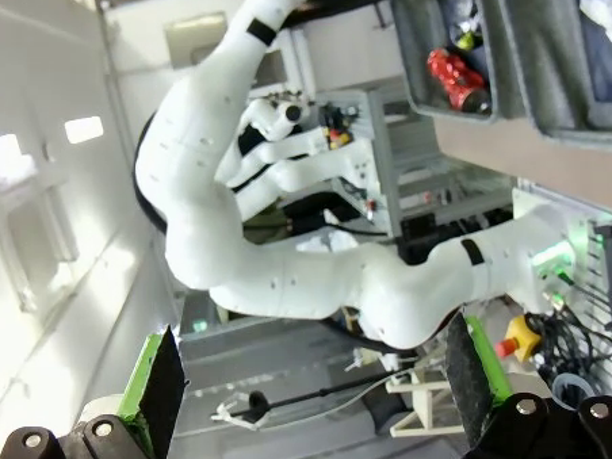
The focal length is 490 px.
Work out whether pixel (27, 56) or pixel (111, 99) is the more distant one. pixel (111, 99)
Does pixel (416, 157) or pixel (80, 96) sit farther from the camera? pixel (80, 96)
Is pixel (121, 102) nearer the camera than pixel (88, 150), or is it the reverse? pixel (88, 150)
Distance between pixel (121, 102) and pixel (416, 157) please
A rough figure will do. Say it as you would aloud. four hundred twenty-six centimetres
